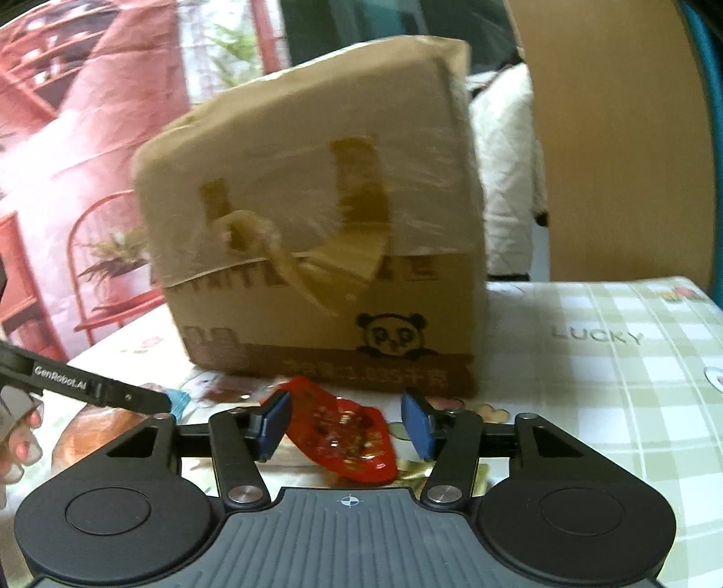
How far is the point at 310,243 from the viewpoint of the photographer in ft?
0.692

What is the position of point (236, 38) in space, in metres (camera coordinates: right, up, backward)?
(-0.393, 0.987, -0.846)

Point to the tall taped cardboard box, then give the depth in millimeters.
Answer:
(326,253), 156 millimeters

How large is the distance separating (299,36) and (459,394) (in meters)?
1.982

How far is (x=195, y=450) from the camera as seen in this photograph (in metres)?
0.084

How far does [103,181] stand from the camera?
2.547ft

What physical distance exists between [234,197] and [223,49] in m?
1.103

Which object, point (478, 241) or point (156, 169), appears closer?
point (478, 241)

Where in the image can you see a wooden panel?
(619,145)

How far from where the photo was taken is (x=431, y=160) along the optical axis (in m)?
0.162

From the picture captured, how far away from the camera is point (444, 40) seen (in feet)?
0.449

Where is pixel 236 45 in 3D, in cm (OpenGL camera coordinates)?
(-39.0, 95.7, -85.5)

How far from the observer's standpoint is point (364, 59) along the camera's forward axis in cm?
14.8

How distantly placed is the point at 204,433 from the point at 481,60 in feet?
5.146

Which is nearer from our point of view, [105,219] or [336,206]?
[336,206]

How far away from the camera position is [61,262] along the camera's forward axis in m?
0.758

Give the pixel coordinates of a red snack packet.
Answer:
(348, 434)

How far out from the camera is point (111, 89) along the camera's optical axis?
0.684 m

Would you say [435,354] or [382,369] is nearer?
[435,354]
